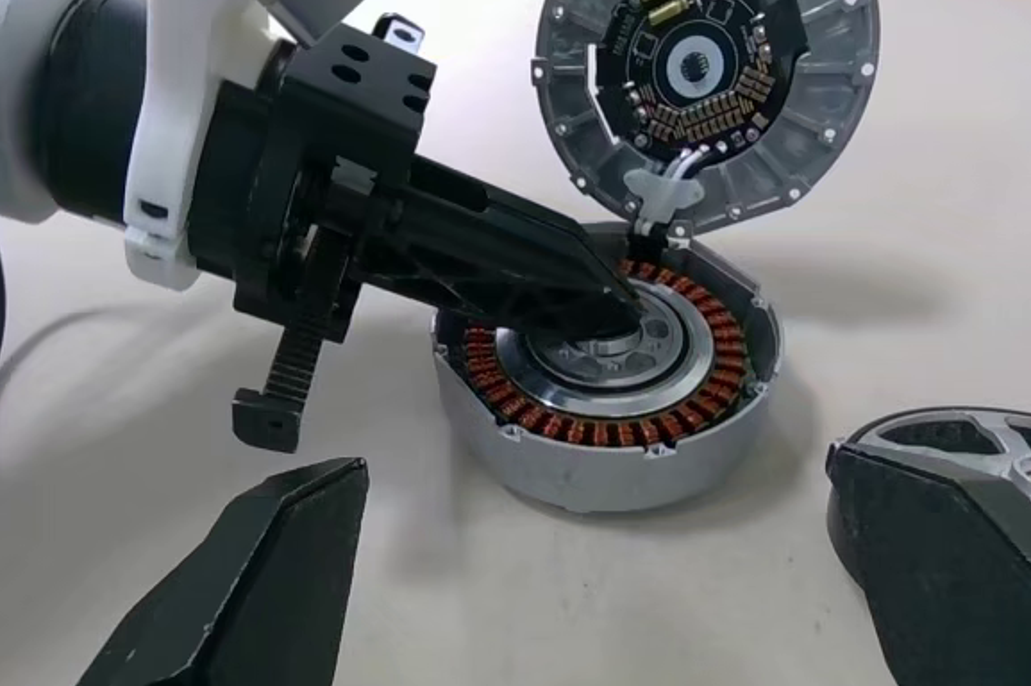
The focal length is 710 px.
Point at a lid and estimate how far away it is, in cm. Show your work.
Position in the image: (701, 93)
Opposite edges: (540, 103), (865, 103)
Apparent span = 865 - 540 = 325 px
Real span ≈ 9.0 cm
Depth = focal length * real span / apparent span = 710 * 9.0 / 325 = 19.7 cm
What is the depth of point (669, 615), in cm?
16.0
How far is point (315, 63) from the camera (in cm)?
14.2
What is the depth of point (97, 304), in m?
0.25
